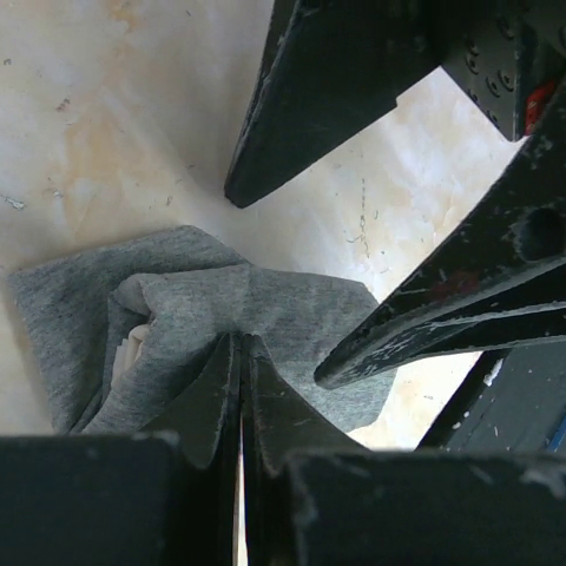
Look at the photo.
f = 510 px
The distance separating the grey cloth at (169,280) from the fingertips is 3.0cm.
